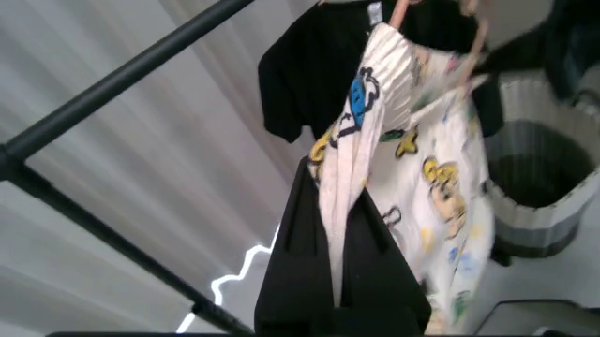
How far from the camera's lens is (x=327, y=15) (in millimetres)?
553

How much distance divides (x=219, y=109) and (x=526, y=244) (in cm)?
102.1

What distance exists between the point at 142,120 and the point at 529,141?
4.160 ft

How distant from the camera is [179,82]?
2.756 ft

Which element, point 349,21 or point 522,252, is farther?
point 522,252

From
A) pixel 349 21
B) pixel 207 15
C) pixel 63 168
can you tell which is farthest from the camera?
pixel 63 168

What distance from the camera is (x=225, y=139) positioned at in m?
0.982

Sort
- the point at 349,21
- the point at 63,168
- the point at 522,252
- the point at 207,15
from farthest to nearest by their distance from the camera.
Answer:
1. the point at 522,252
2. the point at 63,168
3. the point at 349,21
4. the point at 207,15

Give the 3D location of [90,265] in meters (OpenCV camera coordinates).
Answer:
(-0.602, 0.272, 0.866)

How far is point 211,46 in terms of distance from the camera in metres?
0.854

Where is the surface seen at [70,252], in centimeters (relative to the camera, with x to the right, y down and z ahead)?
(-62.5, 22.2, 82.1)

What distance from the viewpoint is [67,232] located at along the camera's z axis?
79.9cm

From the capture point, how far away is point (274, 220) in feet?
4.062

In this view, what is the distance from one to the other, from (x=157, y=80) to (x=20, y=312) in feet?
2.361

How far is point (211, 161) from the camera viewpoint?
38.70 inches

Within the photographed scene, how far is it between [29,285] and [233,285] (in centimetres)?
64.9

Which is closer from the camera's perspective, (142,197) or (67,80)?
(67,80)

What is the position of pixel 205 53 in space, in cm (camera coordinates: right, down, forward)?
(-26.4, -33.2, 85.3)

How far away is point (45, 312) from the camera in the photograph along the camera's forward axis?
838mm

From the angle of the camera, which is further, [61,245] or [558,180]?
[558,180]

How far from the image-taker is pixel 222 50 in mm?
874

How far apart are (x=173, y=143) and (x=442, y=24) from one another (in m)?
0.741

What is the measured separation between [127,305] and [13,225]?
0.425m
